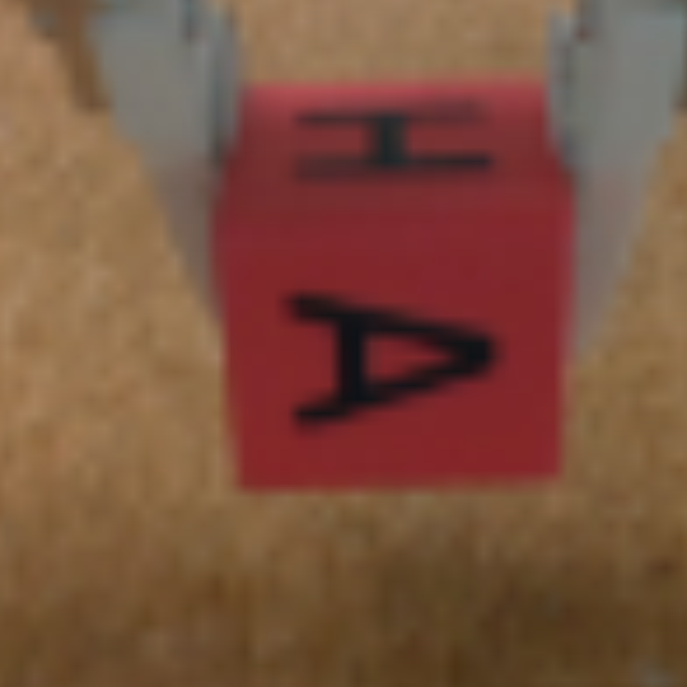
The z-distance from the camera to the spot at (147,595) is 21.3 centimeters.
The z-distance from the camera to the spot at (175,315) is 25.3 centimeters.
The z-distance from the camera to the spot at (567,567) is 22.4 centimeters.
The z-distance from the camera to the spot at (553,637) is 21.5 centimeters.
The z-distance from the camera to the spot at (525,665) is 21.1 centimeters.
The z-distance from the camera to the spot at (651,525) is 23.1 centimeters.
